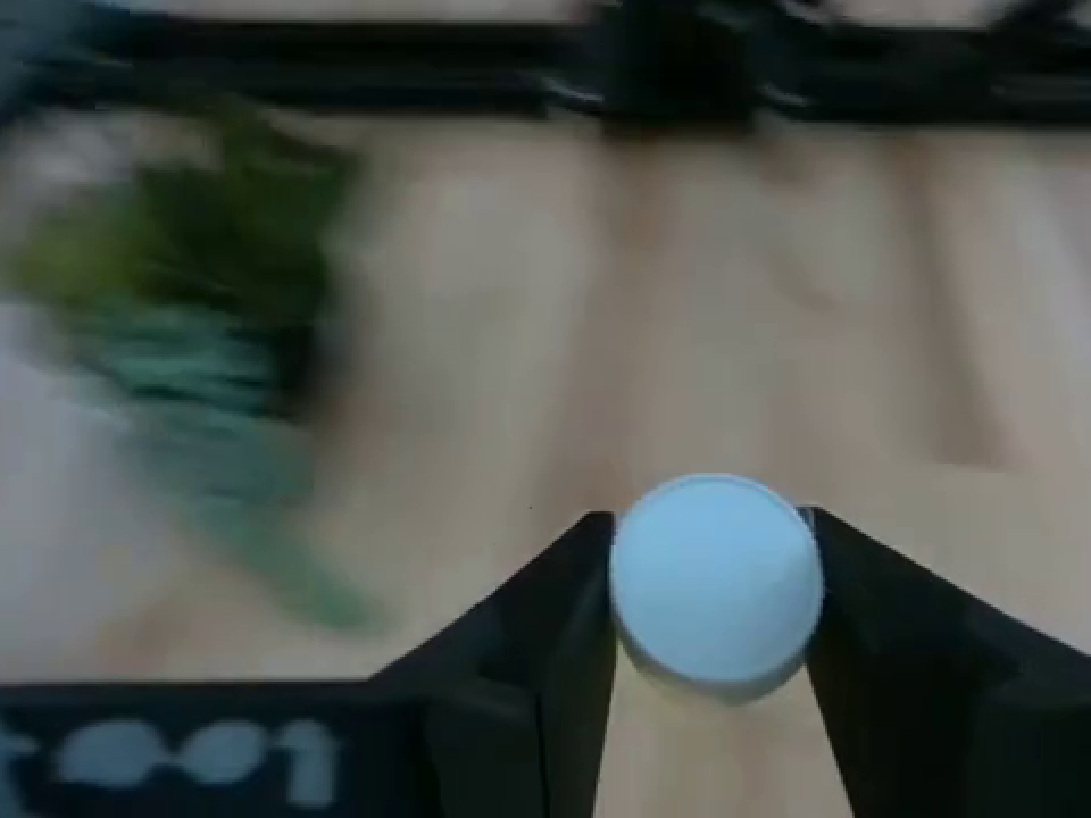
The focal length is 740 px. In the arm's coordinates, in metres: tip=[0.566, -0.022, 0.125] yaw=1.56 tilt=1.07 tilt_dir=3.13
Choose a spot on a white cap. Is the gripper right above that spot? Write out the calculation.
White cap: pixel (714, 576)
Where the gripper would land: (715, 545)
Gap right in the image ≈ -0.001 m
Gap up in the image ≈ -0.013 m
Image right, in the arm's axes = (cos(yaw), sin(yaw)) = (cos(1.56), sin(1.56)) = (0.011, 1.000)
Image up, in the arm's axes = (-sin(yaw), cos(yaw)) = (-1.000, 0.011)
Move = gap right × image right + gap up × image up = -0.001 × (0.011, 1.000) + (-0.013) × (-1.000, 0.011) = (0.013, -0.001) m
Goal = tip + move = (0.566, -0.022) + (0.013, -0.001) = (0.579, -0.023) m
Length of the move = √(0.013² + (-0.001)²) = 0.013 m
Lined up (within 0.02 m)? 0.013 < 0.02, so yes
